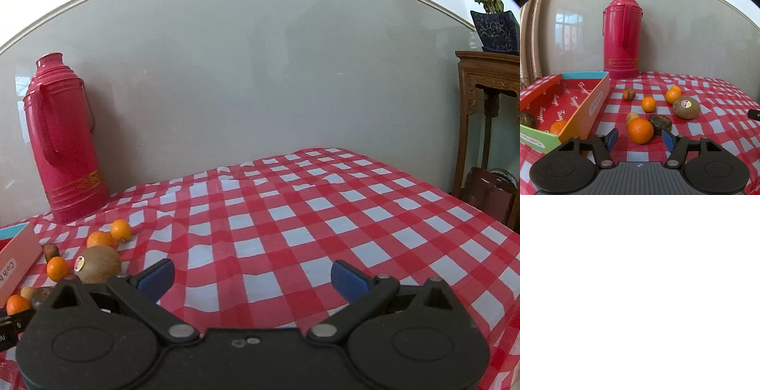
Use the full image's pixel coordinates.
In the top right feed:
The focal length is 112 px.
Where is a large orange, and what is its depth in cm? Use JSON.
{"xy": [640, 130], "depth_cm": 14.3}
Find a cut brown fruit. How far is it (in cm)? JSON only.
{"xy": [629, 93], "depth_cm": 25.6}
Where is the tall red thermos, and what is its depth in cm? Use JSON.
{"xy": [622, 39], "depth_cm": 30.6}
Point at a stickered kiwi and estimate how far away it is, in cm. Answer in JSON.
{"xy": [686, 107], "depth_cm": 19.4}
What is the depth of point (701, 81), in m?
0.394
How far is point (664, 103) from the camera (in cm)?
26.7
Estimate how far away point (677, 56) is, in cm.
49.7
